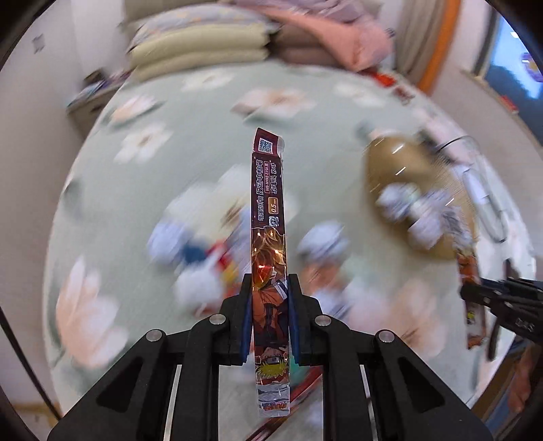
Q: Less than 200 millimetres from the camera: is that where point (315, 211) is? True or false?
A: False.
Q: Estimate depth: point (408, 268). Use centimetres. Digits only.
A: 28.1
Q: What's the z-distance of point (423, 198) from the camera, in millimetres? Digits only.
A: 283
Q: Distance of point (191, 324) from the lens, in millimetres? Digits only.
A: 224
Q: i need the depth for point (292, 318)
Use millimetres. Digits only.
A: 85
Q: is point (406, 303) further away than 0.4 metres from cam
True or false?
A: False.
